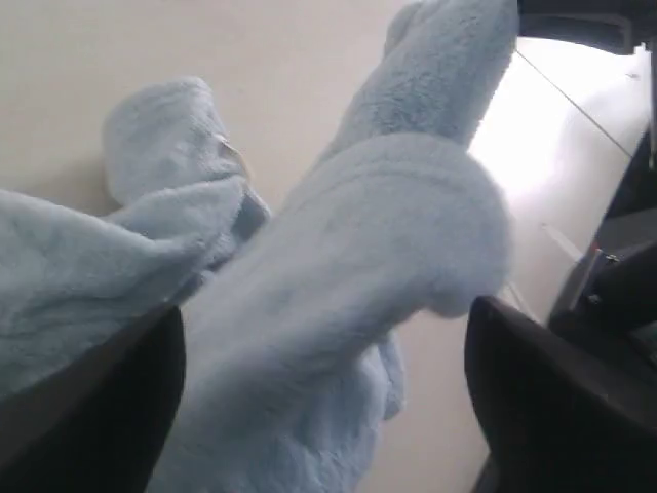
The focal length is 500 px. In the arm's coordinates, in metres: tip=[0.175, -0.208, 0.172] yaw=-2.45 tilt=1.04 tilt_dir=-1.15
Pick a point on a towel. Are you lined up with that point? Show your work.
Towel: pixel (80, 274)
Where the gripper would land, going straight down: (171, 483)
Offset right in the image ≈ -0.067 m
Offset up in the image ≈ 0.074 m
Image right, in the arm's axes = (cos(yaw), sin(yaw)) = (cos(-2.45), sin(-2.45)) = (-0.770, -0.638)
Image up, in the arm's axes = (-sin(yaw), cos(yaw)) = (0.638, -0.770)
Move = offset right × image right + offset up × image up = -0.067 × (-0.770, -0.638) + 0.074 × (0.638, -0.770) = (0.099, -0.014) m
New position = tip + move = (0.175, -0.208) + (0.099, -0.014) = (0.274, -0.222) m
Length of the move = √(0.099² + (-0.014)²) = 0.100 m
Lined up (within 0.02 m)? 0.100 ≥ 0.02, so no
